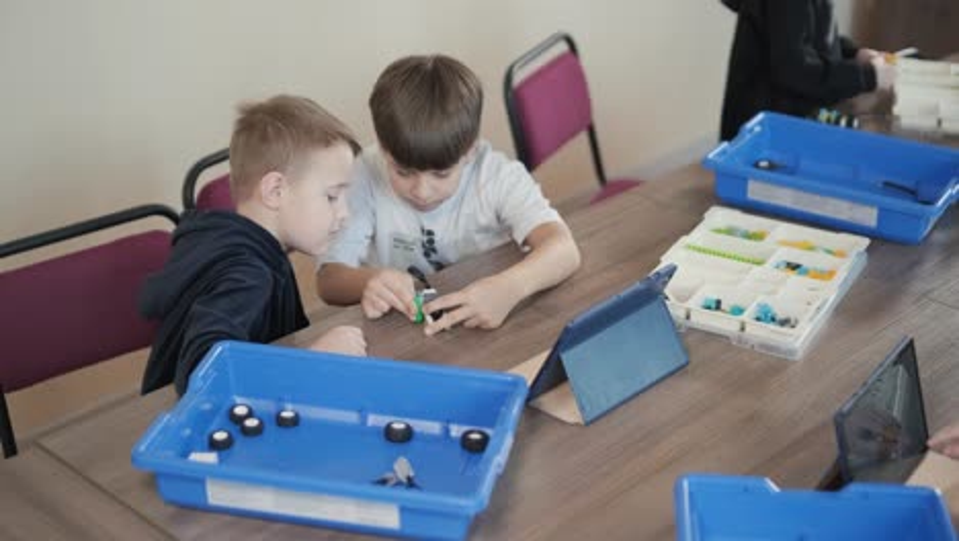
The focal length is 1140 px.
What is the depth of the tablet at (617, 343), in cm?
147.3
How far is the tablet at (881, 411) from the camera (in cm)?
132.8
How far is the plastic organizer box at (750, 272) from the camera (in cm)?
170.2
